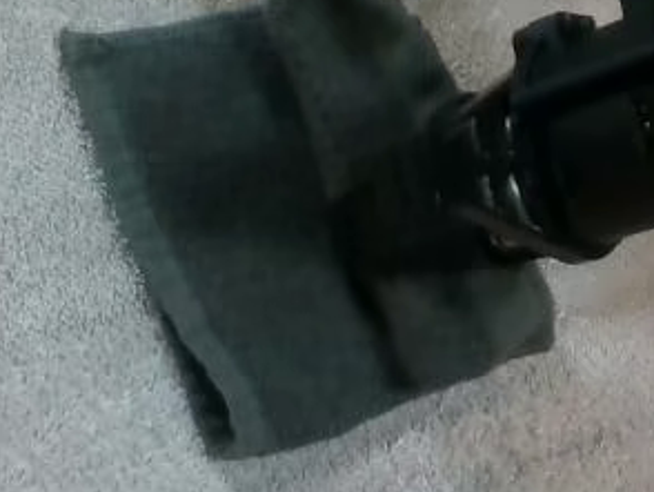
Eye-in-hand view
In camera coordinates, the point at <134, 83> has a depth of 18in.
In camera coordinates, the point at <179, 145> has a depth of 18in.
In camera coordinates, the point at <125, 170> has a depth of 18in.
In camera coordinates, the point at <143, 254> has a depth of 17in.
